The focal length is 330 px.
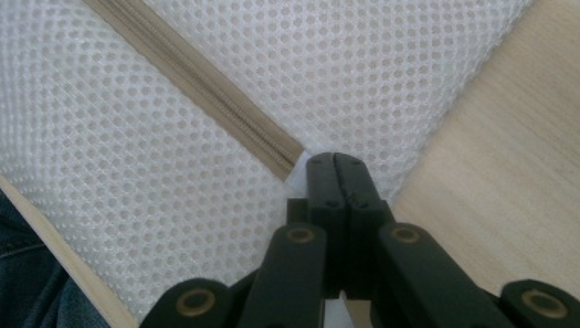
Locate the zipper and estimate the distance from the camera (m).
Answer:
(185, 72), 0.100 m

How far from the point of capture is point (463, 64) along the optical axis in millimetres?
104

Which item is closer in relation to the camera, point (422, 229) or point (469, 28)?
point (422, 229)

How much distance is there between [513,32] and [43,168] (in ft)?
0.512

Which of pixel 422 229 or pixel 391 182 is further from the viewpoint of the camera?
pixel 391 182

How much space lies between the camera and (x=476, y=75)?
0.357ft

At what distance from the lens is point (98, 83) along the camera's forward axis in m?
0.099

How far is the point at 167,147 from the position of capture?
0.096m

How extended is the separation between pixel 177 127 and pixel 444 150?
85 mm

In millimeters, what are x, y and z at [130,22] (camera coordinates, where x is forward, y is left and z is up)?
(104, 50, 44)

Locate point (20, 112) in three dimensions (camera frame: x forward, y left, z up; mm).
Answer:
(101, 81, 16)

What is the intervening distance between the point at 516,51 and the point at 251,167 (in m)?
0.098

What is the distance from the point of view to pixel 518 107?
107 mm

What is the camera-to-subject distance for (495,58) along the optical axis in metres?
0.110

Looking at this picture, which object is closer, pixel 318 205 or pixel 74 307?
pixel 318 205

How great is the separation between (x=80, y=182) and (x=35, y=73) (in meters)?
0.037

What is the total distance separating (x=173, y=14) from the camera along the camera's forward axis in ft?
0.336

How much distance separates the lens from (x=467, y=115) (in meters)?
0.109
